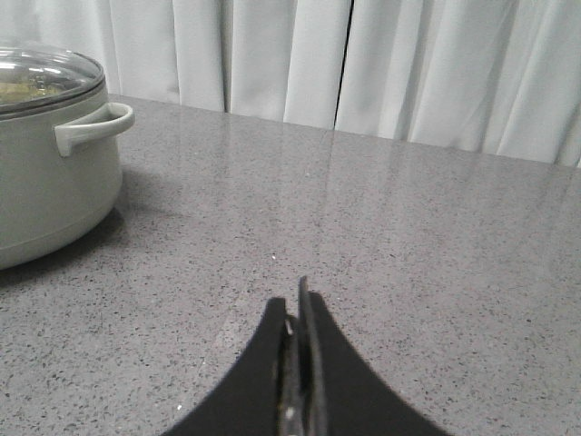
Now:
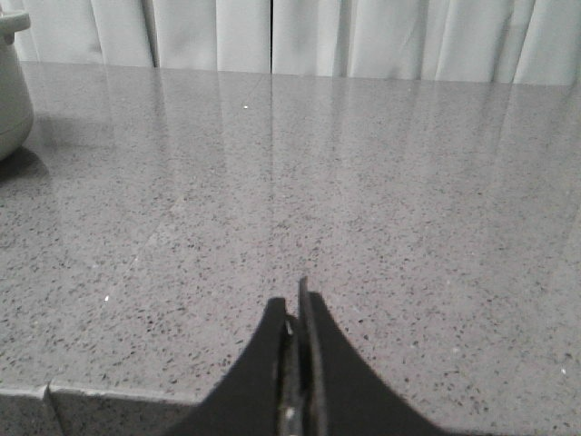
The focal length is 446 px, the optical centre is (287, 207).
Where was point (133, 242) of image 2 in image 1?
[202, 340]
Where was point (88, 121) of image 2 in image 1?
[165, 179]
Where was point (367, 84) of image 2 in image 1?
[427, 154]
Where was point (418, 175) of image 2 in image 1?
[469, 287]
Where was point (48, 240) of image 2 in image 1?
[130, 328]
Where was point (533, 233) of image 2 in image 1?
[576, 381]
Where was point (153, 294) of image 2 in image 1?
hidden
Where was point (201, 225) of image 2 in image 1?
hidden
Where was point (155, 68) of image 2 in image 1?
[226, 114]
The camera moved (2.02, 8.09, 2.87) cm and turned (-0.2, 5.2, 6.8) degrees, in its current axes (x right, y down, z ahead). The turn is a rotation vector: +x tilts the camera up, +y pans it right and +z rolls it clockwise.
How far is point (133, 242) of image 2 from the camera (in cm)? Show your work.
Same point in image 1: (202, 340)
Lens distortion: small
With the camera's turn undone = (202, 340) rotated by (0.2, -5.2, -6.8) degrees = (176, 353)
Parallax in y = 353 - 242 = 111 px
Pixels from centre = 353 - 207 = 146 px
Depth = (focal length * move down - pixels from centre * move ahead) / parallax = (446 * 8.09 - 146 * 2.87) / 111 = (3608.14 - 419.02) / 111 = 3189.12 / 111 = 28.7 cm
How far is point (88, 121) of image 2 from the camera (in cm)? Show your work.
Same point in image 1: (165, 179)
Lens distortion: small
With the camera's turn undone = (165, 179) rotated by (0.2, -5.2, -6.8) degrees = (118, 194)
Parallax in y = 194 - 121 = 73 px
Pixels from centre = 194 - 207 = -13 px
Depth = (focal length * move down - pixels from centre * move ahead) / parallax = (446 * 8.09 - (-13) * 2.87) / 73 = (3608.14 - (-37.31)) / 73 = 3645.45 / 73 = 49.9 cm
